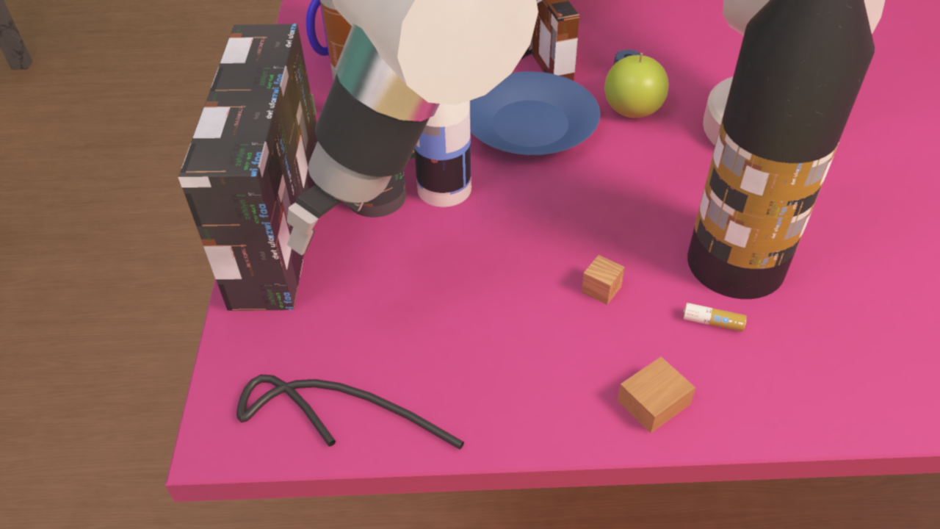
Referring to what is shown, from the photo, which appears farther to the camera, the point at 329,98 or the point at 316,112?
the point at 316,112

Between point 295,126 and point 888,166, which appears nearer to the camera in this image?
point 295,126

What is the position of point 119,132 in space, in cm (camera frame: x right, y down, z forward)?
(-99.1, -37.3, 230.8)

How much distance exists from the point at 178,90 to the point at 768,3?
2188 millimetres

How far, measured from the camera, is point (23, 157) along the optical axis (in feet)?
7.348

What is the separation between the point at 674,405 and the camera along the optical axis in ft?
2.043

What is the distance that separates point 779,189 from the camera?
0.623 metres

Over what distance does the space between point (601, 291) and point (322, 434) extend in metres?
0.265

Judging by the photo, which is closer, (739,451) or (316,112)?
(739,451)

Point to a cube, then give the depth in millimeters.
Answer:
[602,279], 702 millimeters

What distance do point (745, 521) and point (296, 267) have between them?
111.0cm

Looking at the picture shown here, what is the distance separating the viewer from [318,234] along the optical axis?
30.82 inches

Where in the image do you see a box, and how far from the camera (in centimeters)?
[556, 37], 89.0 centimeters

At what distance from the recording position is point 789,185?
0.620m

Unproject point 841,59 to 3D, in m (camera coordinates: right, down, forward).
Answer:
(0.248, -0.137, 0.545)

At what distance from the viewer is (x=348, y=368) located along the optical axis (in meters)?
0.675

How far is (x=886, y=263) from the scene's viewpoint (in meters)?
0.744

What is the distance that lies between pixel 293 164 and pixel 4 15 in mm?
2172

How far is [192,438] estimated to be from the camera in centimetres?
63.2
